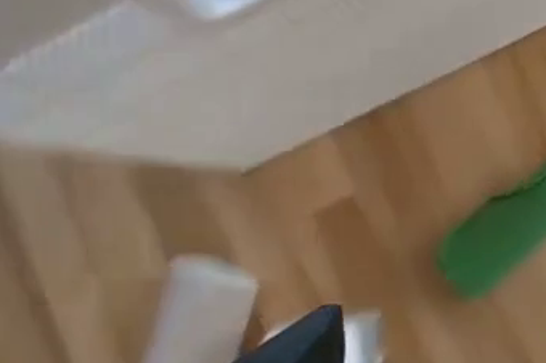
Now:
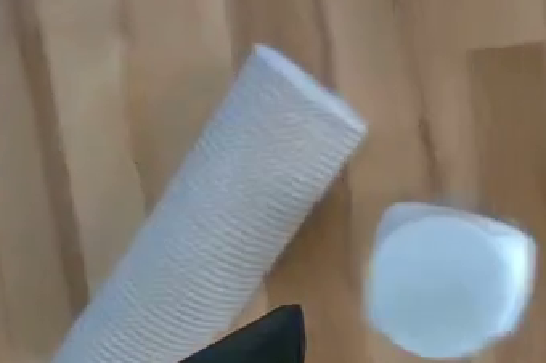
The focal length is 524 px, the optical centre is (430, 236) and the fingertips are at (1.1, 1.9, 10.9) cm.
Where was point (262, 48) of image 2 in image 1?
[178, 260]
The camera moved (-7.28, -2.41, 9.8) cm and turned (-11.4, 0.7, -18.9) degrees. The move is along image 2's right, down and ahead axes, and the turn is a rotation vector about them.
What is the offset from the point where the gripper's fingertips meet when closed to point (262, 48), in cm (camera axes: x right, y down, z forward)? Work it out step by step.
In image 1: (178, 260)
Lens distortion: small
With the camera's turn undone = (178, 260) rotated by (11.4, -0.7, 18.9) degrees = (187, 69)
Parallax in x = 187 − 262 = -75 px
Pixels from centre = 187 − 430 = -243 px
Depth = (focal length × move right − pixels from centre × move ahead) ÷ parallax = (524 × (-7.28) − (-243) × 9.8) ÷ (-75) = (-3814.72 − (-2381.4)) ÷ (-75) = -1433.32 ÷ (-75) = 19.1 cm
Right of the camera = (x − centre x) × depth ÷ focal length = (262 − 430) × 19.1 ÷ 524 = -6.1 cm
Down from the camera = (y − centre y) × depth ÷ focal length = (48 − 236) × 19.1 ÷ 524 = -6.9 cm
Offset = (right, down, depth) − fingertips = (-6.1, -6.9, 19.1) − (1.1, 1.9, 10.9) = (-7.2, -8.8, 8.2) cm
Would closing now pinch that exact spot? no
